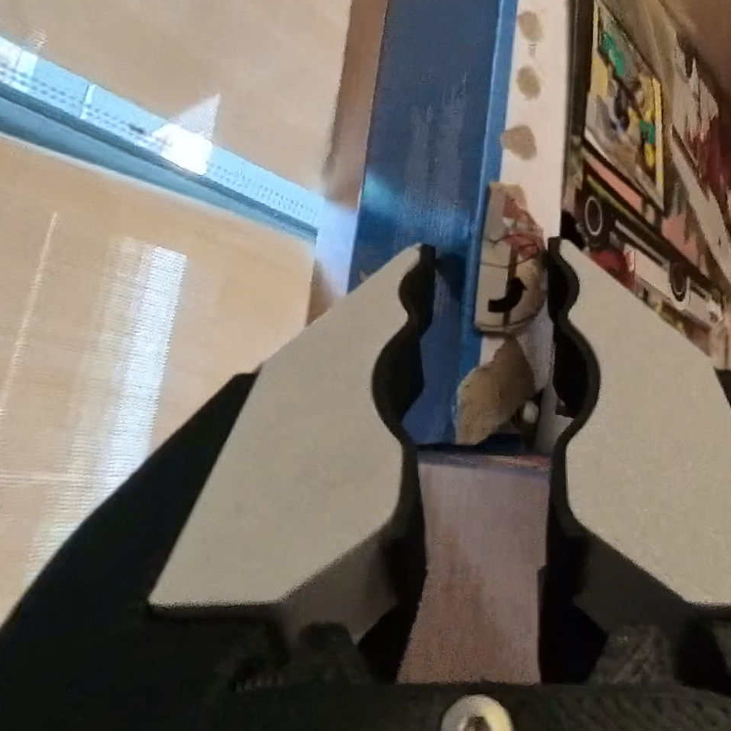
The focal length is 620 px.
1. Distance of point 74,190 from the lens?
~53.3 cm
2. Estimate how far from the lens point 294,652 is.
~6.5 cm
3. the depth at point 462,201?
~15.2 cm
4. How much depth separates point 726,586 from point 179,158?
~53.0 cm
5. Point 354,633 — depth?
~8.0 cm
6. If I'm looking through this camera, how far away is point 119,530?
~8.1 cm
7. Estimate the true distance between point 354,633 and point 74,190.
~53.2 cm
